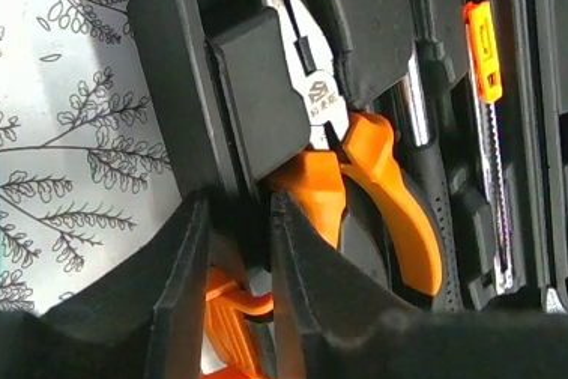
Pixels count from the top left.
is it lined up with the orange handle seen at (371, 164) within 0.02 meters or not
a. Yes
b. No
b
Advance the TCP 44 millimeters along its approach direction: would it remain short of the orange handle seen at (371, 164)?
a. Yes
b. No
b
